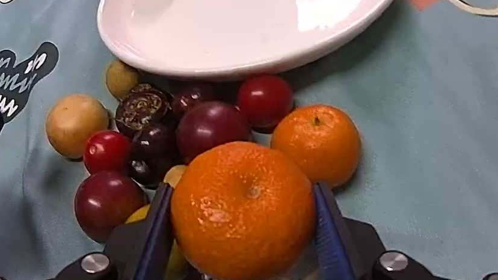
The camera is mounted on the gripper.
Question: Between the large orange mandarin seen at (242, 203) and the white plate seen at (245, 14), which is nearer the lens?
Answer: The large orange mandarin is nearer.

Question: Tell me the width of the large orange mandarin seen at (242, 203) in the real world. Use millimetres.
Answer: Somewhere near 44 millimetres.

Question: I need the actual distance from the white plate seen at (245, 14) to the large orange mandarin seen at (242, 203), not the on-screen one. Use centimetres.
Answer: Around 20.5 centimetres.

